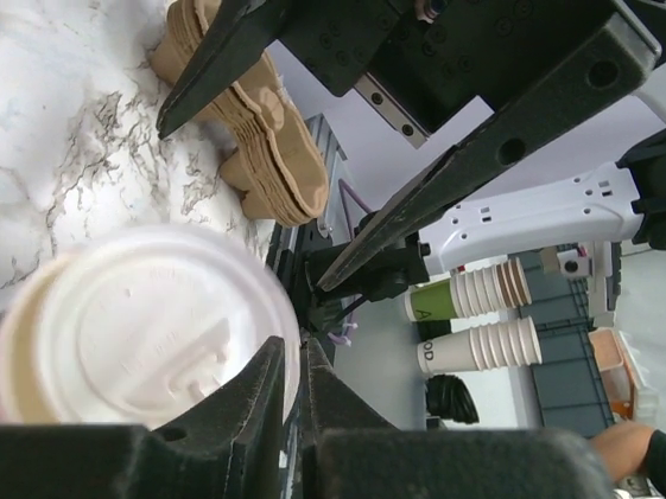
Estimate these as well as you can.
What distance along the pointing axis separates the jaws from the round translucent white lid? 2.3 centimetres
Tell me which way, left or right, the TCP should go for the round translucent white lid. left
